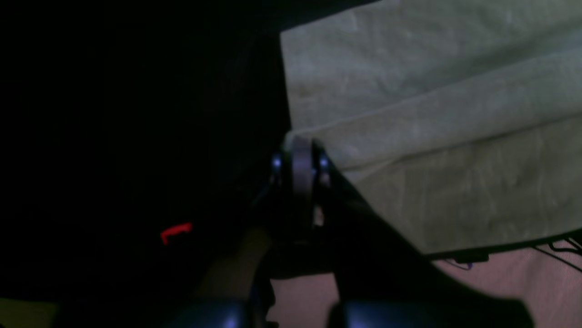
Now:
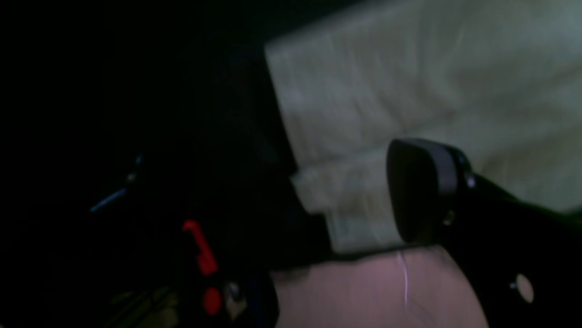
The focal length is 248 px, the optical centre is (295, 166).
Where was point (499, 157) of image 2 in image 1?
[531, 171]
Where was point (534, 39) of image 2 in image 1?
out of view
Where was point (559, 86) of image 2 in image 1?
out of view
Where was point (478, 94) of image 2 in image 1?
[516, 102]
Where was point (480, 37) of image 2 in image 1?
[525, 39]
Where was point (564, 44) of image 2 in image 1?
out of view
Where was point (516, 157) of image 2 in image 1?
[549, 172]
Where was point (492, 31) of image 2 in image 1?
[538, 32]
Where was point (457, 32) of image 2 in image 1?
[499, 32]
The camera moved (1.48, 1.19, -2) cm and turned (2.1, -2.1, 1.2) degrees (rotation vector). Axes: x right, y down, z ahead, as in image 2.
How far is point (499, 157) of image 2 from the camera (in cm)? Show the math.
Same point in image 1: (531, 171)
Lens distortion: small
With the camera's turn undone = (531, 171) rotated by (-2.1, 2.1, -1.2) degrees = (549, 175)
Shift in x = 549 - 499 = 50 px
Pixels from centre = 549 - 295 = 254 px
Depth = (focal length * move right - pixels from centre * move ahead) / shift = (248 * 1.48 - 254 * (-2)) / 50 = (367.04 - (-508)) / 50 = 875.04 / 50 = 17.5 cm
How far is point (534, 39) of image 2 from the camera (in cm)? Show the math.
Same point in image 1: out of view, so can't triangulate
Estimated depth: about 14.6 cm
